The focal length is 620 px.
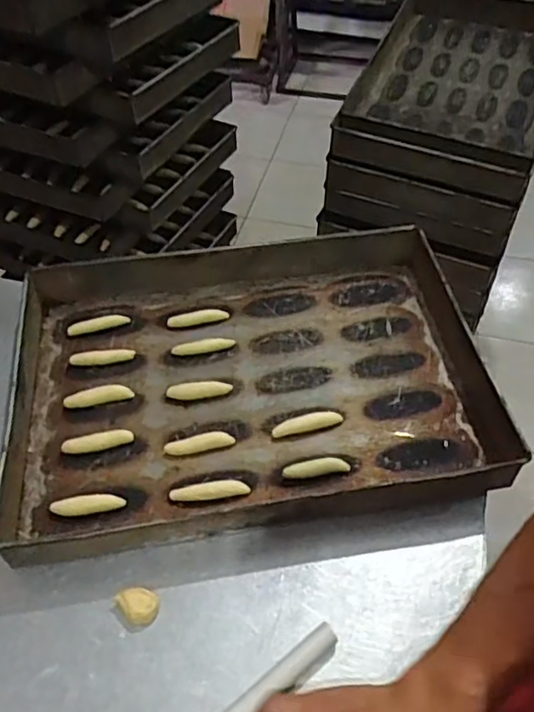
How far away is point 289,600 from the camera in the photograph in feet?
1.85

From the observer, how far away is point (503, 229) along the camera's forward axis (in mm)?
1090

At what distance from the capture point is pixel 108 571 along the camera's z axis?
1.921 feet

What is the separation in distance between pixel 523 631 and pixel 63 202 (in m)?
1.03

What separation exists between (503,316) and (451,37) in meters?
0.92

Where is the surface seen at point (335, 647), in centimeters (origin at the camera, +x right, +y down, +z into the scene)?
(5.9, 25.0, 53.5)

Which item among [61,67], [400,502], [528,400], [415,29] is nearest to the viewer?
[400,502]

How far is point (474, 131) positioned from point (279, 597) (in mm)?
946

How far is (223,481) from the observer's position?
633 millimetres

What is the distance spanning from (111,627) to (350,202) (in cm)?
85.5

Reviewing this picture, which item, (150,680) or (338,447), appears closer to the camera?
(150,680)

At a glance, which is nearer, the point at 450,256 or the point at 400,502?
the point at 400,502

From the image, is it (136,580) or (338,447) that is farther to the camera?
(338,447)

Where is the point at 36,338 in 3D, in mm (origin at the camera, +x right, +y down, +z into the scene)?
(-276, -22, 755)

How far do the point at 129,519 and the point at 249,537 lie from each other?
12.0cm

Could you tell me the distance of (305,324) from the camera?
2.526ft

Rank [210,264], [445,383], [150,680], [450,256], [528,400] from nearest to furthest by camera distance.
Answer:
[150,680]
[445,383]
[210,264]
[450,256]
[528,400]

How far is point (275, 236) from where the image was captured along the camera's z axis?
216.3 centimetres

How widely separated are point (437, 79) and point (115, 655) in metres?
1.16

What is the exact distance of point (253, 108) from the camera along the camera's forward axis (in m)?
2.59

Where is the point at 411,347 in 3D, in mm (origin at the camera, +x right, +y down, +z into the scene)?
(175, -10, 748)

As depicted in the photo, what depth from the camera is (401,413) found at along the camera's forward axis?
693 millimetres

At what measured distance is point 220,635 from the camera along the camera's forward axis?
551 millimetres
